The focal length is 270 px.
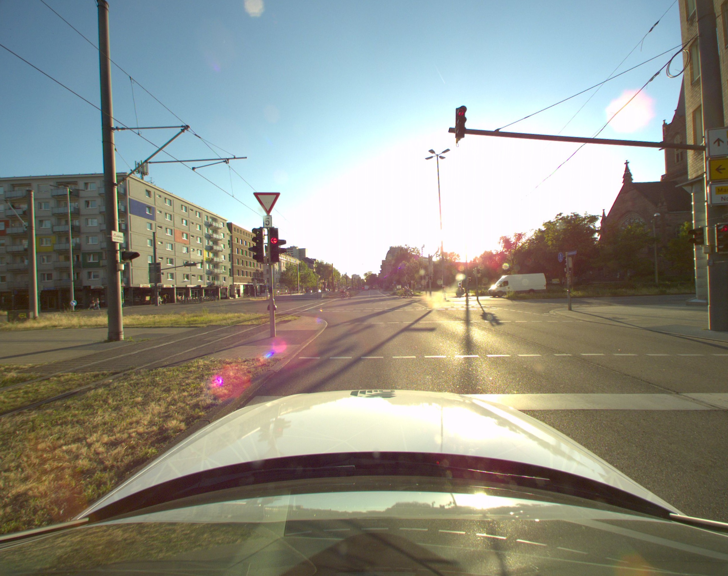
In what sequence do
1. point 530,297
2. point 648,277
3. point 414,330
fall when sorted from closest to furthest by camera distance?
1. point 414,330
2. point 530,297
3. point 648,277

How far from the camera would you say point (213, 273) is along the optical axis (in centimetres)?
6627

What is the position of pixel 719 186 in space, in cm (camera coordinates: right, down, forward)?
(1035, -290, 805)

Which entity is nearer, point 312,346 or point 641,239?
point 312,346

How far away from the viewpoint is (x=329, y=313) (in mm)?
16916

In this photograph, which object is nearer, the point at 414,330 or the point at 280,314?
the point at 414,330

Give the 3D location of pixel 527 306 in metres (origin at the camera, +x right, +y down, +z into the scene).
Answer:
(11.45, 1.40, 19.69)

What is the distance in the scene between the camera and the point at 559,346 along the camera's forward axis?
6771 mm

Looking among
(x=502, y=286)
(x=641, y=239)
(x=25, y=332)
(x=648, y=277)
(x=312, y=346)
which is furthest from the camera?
(x=648, y=277)

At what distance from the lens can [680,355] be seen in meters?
5.78

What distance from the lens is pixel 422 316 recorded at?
1398 cm

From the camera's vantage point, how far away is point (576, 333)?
855 cm

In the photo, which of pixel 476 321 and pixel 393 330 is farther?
pixel 476 321

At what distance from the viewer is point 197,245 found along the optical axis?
59.9 meters

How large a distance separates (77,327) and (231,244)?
2698 inches

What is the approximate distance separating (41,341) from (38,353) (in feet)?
9.27

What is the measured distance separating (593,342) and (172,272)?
62.8 m

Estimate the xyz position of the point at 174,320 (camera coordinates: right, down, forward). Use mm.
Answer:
(-9744, 1676, 13637)

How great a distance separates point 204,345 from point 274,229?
3987 millimetres

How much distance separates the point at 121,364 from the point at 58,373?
100cm

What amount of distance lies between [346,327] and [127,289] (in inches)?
2136

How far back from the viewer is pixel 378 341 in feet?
25.2

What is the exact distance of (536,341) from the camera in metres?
7.40
